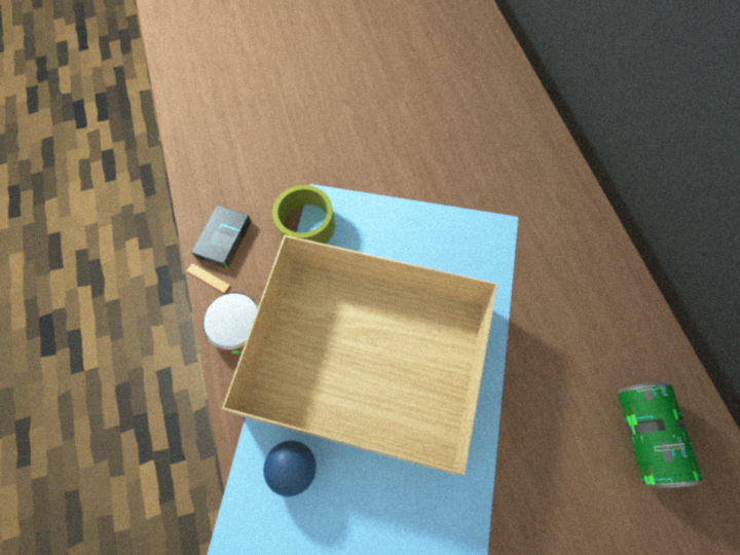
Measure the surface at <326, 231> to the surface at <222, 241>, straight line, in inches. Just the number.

6

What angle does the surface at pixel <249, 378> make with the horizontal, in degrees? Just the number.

89

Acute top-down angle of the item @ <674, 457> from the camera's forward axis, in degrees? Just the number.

3

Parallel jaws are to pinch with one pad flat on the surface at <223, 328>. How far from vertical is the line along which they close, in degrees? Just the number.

0

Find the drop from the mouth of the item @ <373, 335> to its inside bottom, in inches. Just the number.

3

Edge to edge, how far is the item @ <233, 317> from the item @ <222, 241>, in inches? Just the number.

2

